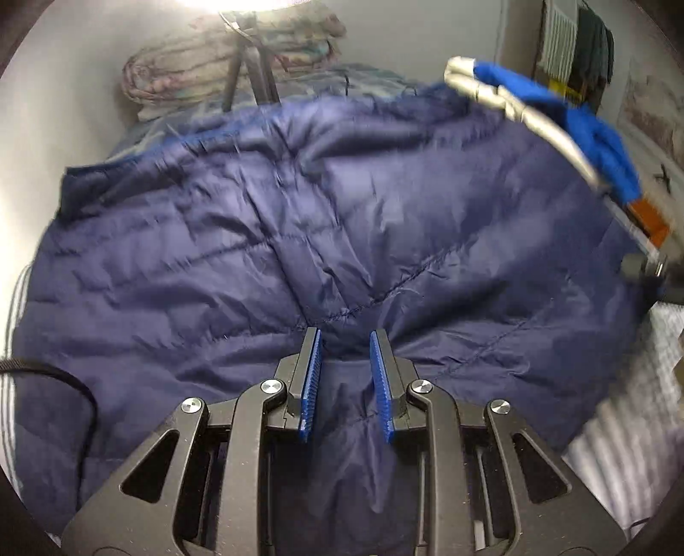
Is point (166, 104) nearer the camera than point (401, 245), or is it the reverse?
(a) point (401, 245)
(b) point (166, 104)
(a) point (401, 245)
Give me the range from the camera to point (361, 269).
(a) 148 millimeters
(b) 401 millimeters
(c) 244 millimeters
(a) 148 millimeters
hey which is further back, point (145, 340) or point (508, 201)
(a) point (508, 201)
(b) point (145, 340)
(a) point (508, 201)
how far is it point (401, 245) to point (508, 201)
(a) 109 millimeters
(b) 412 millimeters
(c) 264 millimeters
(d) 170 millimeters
(a) 109 millimeters
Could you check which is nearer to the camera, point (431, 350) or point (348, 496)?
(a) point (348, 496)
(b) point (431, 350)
(a) point (348, 496)
